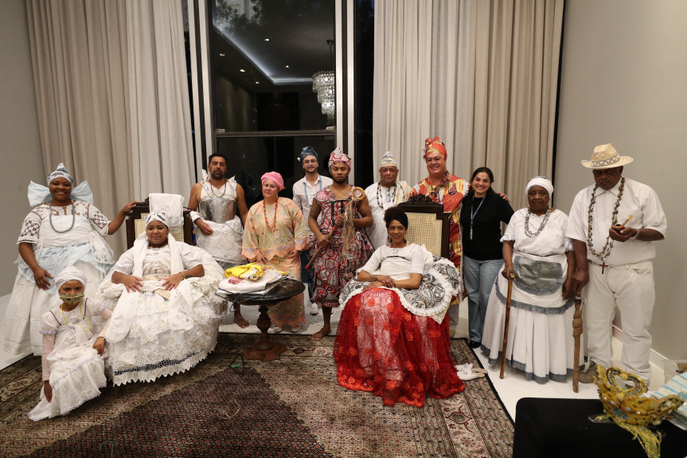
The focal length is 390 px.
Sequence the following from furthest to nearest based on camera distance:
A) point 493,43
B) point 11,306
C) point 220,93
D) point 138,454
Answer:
point 220,93
point 493,43
point 11,306
point 138,454

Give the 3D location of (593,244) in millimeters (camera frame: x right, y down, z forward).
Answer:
(1690, 102, 2635)

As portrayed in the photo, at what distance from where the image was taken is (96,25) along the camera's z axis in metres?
4.95

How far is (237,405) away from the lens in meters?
2.56

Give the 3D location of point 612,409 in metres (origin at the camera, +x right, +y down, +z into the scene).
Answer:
(1.03, 0.69, 1.50)

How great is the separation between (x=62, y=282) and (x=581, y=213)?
3553 mm

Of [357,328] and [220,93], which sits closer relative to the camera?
[357,328]

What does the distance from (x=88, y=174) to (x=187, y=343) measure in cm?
352

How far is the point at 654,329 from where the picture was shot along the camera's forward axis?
121 inches

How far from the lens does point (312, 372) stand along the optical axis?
300 centimetres

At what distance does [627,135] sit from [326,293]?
292 centimetres

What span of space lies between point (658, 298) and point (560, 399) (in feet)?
6.97

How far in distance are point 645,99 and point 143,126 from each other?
211 inches

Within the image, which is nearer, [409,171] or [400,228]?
[400,228]

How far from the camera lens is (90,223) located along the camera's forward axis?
3551 millimetres

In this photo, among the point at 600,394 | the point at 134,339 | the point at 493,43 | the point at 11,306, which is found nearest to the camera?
the point at 600,394

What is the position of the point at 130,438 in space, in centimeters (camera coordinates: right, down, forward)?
(-122, 120, 223)

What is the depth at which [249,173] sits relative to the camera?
214 inches

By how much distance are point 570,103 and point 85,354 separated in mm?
5040

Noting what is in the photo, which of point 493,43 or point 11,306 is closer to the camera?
point 11,306

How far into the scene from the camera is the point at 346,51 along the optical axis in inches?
197

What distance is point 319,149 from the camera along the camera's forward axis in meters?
5.29

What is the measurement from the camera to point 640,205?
8.09 feet
